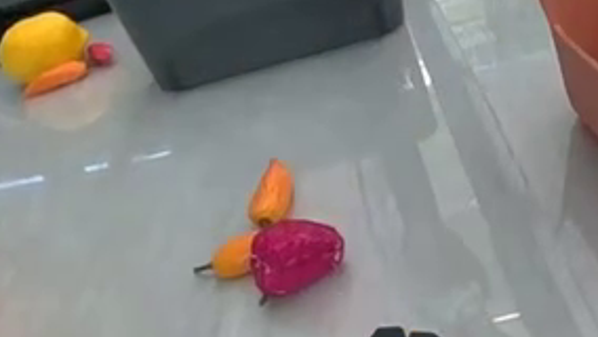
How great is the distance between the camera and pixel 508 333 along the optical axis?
23.6cm

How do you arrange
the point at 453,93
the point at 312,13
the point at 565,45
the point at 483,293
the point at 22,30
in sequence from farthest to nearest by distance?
the point at 22,30
the point at 312,13
the point at 453,93
the point at 565,45
the point at 483,293

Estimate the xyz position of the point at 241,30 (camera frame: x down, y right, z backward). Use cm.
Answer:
(-8.9, -3.7, -46.2)

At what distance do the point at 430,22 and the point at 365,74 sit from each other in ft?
0.247

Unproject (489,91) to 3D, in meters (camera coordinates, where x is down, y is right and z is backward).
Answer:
(-0.042, 0.105, -0.374)

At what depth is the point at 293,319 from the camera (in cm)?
27.3

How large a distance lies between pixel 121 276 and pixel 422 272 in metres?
0.147

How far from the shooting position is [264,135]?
1.329 ft

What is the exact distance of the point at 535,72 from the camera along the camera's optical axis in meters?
0.377

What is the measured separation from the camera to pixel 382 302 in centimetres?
26.6

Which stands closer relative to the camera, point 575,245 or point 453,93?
point 575,245

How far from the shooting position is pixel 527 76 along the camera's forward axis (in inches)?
14.80

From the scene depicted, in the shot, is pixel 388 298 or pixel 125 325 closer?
pixel 388 298

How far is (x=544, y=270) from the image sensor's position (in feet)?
0.838

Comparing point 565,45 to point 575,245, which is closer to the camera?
point 575,245

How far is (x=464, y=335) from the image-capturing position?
24.0 cm

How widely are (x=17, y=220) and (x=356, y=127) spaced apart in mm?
203

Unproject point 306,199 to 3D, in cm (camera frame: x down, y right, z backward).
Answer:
(1.6, 0.4, -34.0)

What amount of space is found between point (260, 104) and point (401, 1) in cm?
12.0

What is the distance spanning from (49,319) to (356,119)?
192 mm

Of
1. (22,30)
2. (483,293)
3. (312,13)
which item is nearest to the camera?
(483,293)

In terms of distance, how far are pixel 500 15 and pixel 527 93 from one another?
0.347ft

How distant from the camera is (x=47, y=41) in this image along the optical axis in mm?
562
